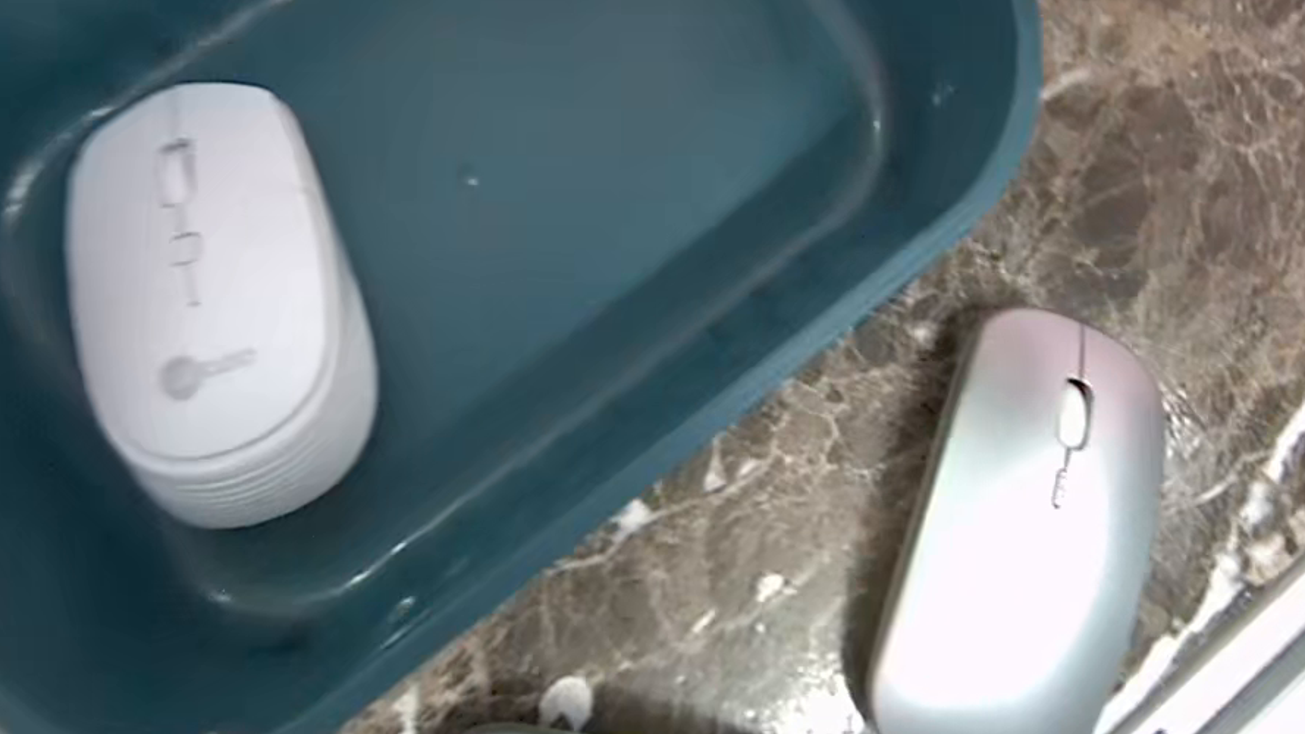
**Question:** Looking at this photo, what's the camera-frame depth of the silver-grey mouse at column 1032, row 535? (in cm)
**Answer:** 23.9 cm

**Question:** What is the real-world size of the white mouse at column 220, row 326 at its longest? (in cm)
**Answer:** 9.9 cm

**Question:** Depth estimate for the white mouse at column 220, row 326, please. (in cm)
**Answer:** 22.1 cm

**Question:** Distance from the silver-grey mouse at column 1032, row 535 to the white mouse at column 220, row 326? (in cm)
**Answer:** 19.6 cm

